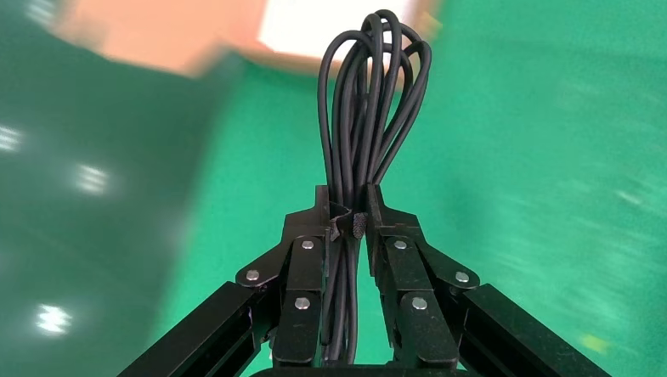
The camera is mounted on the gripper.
the point at 495,179 z distance from camera ... 306 millimetres
the point at 257,20 camera depth ... 378 millimetres
estimated depth of the point at 485,54 ... 310 millimetres
the point at 223,327 depth (from camera) ... 88 millimetres
camera-to-point at 48,109 distance ... 486 millimetres
